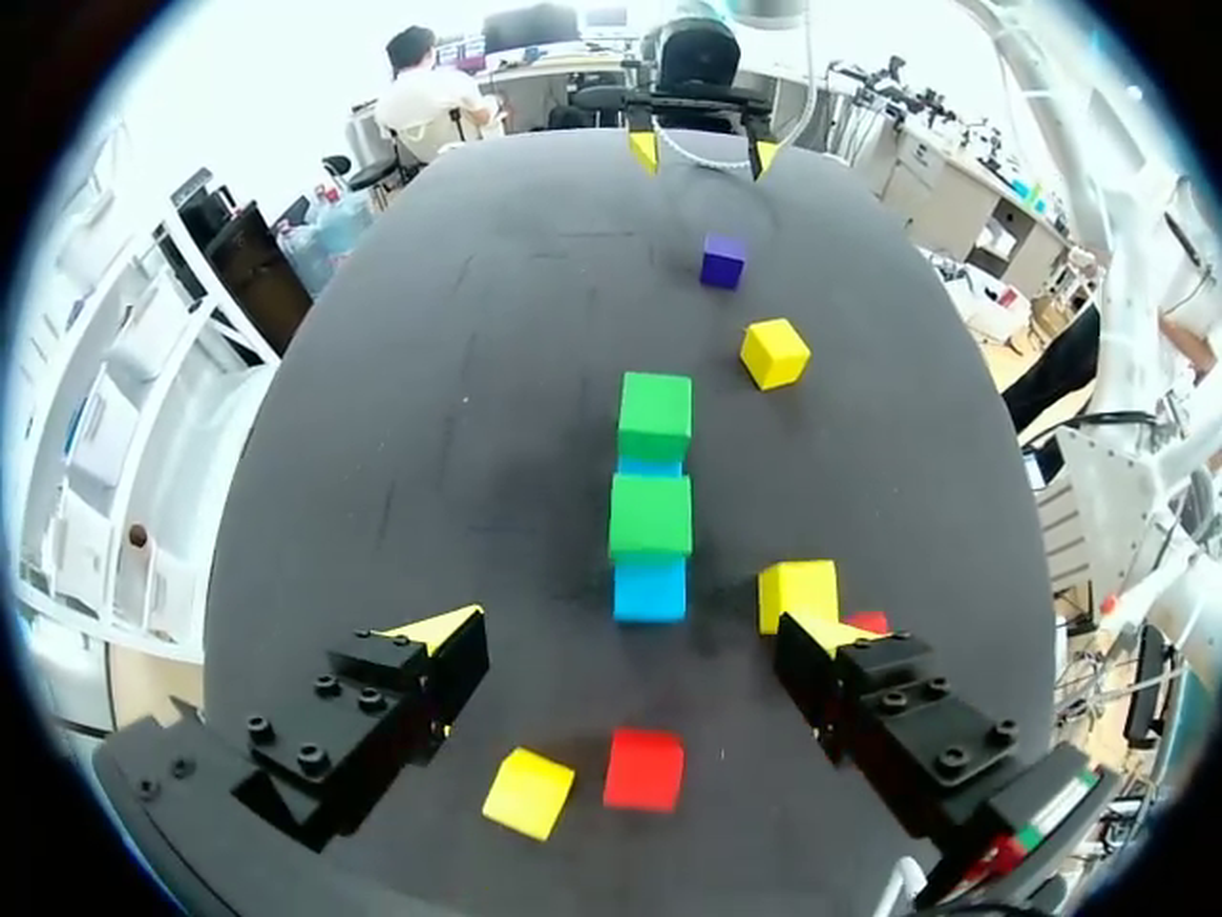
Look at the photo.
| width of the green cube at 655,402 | 3.0 centimetres. |
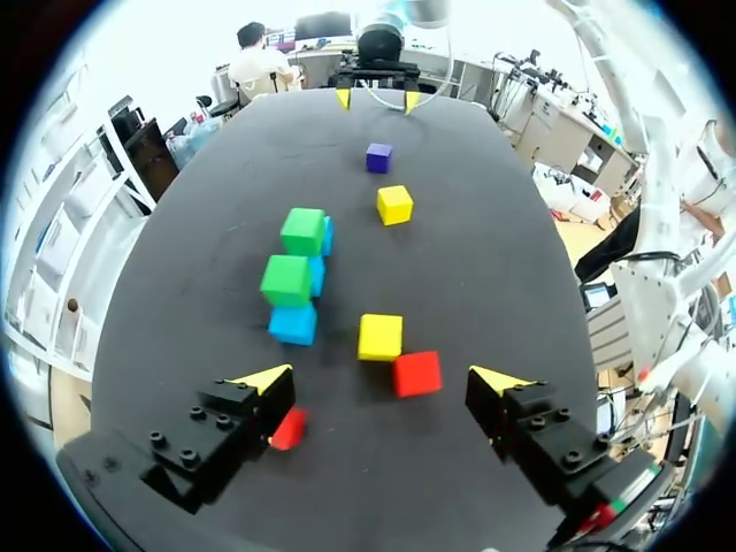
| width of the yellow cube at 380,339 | 3.2 centimetres. |
